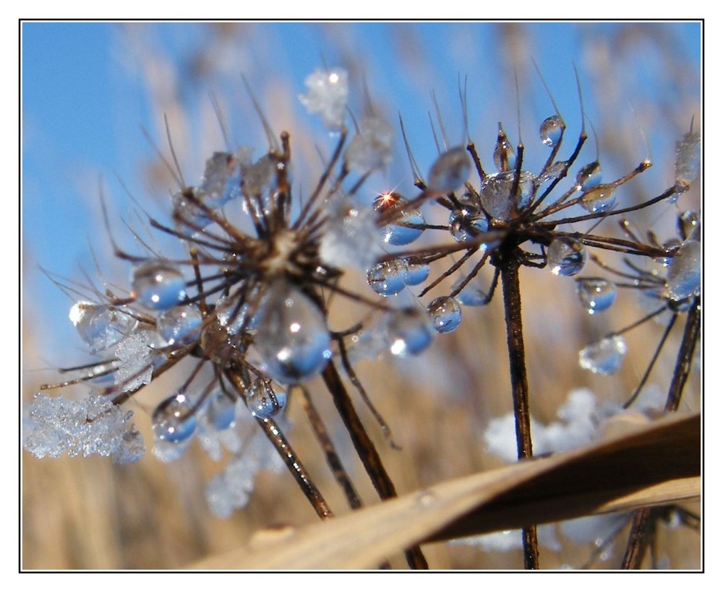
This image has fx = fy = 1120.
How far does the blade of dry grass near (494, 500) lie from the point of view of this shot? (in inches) The camera sees the blade of dry grass near (494, 500) at a depth of 2.0 inches.
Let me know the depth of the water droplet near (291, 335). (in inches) The water droplet near (291, 335) lies at roughly 1.9 inches from the camera.
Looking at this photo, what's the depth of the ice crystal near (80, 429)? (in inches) The distance between the lens and the ice crystal near (80, 429) is 2.4 inches.
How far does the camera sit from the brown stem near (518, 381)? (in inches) The distance from the camera to the brown stem near (518, 381) is 2.5 inches.
